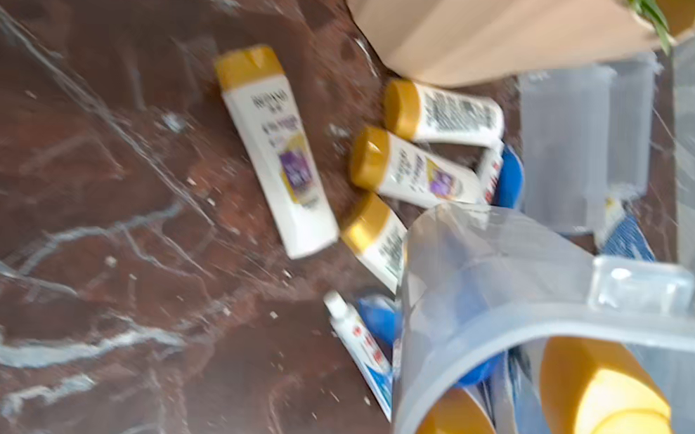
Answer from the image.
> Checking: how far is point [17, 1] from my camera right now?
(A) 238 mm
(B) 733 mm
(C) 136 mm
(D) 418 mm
A
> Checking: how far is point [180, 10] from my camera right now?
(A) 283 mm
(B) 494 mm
A
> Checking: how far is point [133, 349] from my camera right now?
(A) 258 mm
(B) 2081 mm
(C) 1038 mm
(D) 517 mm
A
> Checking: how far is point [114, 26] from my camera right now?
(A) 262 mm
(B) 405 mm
A
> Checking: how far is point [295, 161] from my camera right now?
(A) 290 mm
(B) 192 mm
A
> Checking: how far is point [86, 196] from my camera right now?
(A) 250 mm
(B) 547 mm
A
